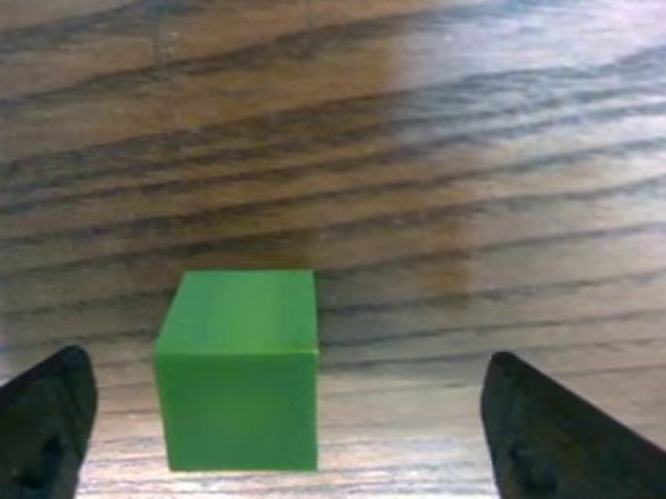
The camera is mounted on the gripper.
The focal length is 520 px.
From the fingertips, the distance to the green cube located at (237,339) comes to 0.02 m.
